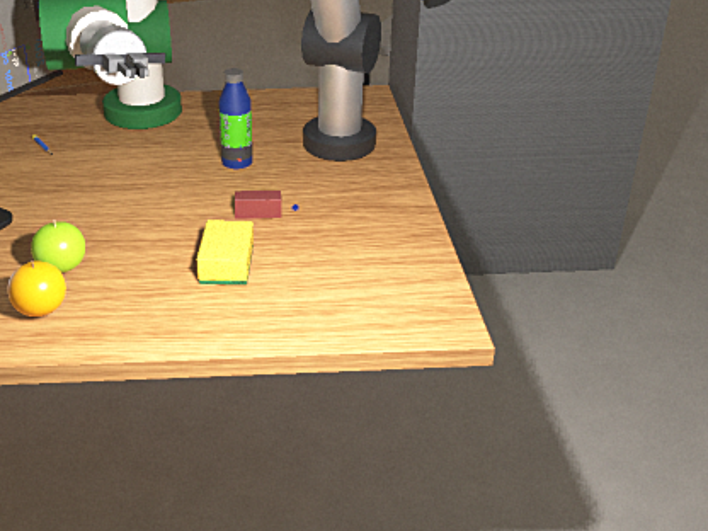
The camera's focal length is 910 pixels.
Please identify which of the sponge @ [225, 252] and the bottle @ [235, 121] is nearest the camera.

The sponge is nearer the lens.

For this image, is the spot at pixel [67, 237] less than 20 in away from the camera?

No.

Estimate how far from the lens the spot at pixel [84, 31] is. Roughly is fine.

It's roughly 46 in from the lens.

